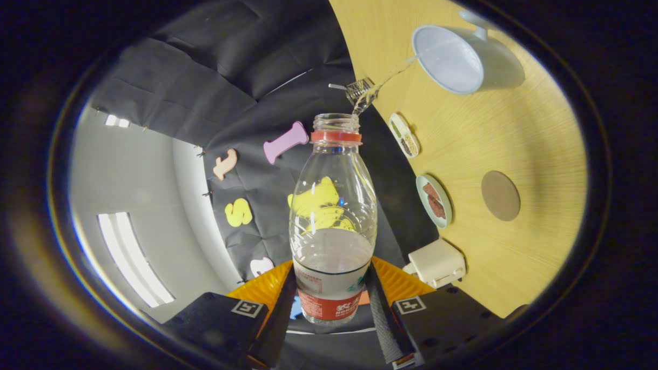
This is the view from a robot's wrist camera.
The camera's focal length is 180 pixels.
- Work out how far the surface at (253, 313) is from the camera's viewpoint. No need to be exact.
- 5 cm
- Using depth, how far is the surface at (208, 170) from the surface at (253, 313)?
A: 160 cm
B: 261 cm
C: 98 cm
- A
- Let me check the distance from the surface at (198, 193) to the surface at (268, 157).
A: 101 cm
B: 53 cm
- A
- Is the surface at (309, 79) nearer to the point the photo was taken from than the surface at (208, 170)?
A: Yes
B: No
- A
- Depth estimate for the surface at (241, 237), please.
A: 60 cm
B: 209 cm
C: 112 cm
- C
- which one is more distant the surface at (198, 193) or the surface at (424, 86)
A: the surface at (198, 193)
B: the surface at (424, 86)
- A
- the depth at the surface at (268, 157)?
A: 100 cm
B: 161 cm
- A
